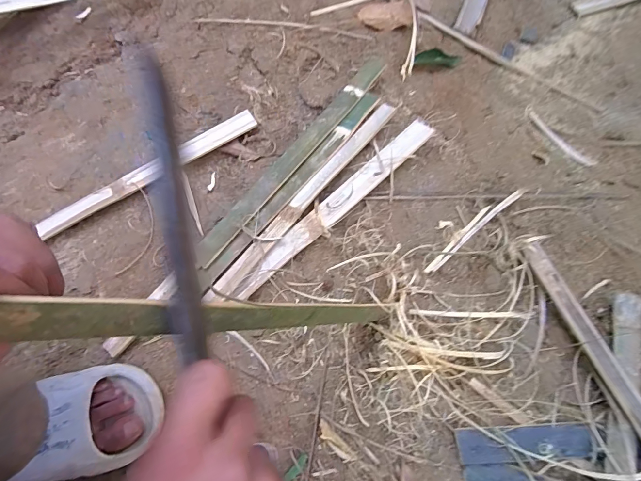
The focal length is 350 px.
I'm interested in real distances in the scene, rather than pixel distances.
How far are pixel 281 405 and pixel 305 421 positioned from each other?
34mm

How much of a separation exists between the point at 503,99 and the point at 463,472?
0.517 metres

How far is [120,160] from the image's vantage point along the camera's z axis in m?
0.536

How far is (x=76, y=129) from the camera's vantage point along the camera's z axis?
56.8 cm

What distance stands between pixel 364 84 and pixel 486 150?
0.208 meters

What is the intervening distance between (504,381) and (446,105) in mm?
400

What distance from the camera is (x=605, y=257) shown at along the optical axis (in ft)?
1.505

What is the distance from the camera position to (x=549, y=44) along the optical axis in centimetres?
57.6

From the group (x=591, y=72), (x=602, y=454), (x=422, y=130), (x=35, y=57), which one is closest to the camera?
(x=602, y=454)

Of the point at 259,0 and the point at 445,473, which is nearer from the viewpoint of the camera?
the point at 445,473

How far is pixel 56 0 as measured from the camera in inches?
23.78

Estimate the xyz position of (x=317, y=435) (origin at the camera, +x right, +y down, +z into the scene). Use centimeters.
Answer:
(-0.4, 22.5, 40.5)

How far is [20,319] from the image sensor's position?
5.87 inches

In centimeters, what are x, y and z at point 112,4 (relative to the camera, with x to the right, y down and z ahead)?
(-38.3, -43.5, 64.7)

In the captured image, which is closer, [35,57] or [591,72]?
[591,72]

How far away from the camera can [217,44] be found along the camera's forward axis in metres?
0.601

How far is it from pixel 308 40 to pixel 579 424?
644mm

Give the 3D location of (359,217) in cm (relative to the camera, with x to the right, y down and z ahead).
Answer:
(5.3, -3.1, 48.1)

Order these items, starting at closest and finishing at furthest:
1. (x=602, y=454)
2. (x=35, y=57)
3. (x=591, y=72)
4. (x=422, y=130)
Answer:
(x=602, y=454) < (x=422, y=130) < (x=591, y=72) < (x=35, y=57)

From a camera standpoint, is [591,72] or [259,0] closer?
[591,72]

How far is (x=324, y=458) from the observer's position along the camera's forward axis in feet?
1.315

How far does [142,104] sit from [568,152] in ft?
2.171

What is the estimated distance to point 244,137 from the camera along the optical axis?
540mm
